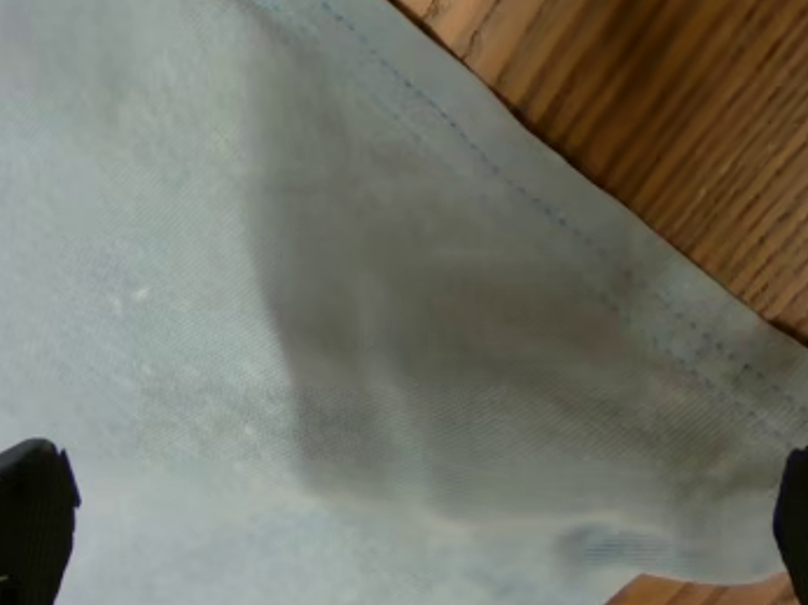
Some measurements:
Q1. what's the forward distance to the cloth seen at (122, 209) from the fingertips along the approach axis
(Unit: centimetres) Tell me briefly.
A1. 6.8 centimetres more.

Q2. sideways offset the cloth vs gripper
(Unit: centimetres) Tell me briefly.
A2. From here, 6.2 centimetres left.

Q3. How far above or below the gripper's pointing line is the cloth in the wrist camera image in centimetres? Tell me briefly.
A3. Move 0.6 centimetres up.

